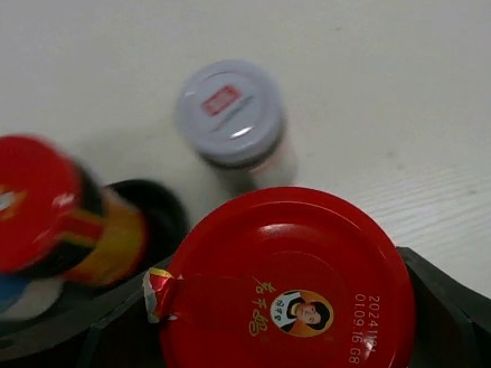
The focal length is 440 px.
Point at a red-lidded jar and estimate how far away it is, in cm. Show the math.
Pixel: (29, 215)
Edge pixels: (39, 276), (55, 147)
Span in pixels = √((55 − 39)² + (276 − 147)²) = 130 px
True span ≈ 6.3 cm
Distance from the camera = focal length × true span ÷ span in pixels = 440 × 6.3 ÷ 130 = 21.3 cm
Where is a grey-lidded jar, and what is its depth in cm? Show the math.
Pixel: (230, 110)
Edge pixels: (187, 138), (284, 115)
Span in pixels = √((284 − 187)² + (138 − 115)²) = 100 px
True span ≈ 5.6 cm
Distance from the camera = focal length × true span ÷ span in pixels = 440 × 5.6 ÷ 100 = 24.6 cm
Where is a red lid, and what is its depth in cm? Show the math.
Pixel: (288, 350)
Edge pixels: (167, 303), (413, 334)
Span in pixels = √((413 − 167)² + (334 − 303)²) = 248 px
True span ≈ 5.9 cm
Distance from the camera = focal length × true span ÷ span in pixels = 440 × 5.9 ÷ 248 = 10.5 cm
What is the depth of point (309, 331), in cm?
10.2
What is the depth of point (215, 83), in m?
0.25
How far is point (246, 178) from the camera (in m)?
0.28
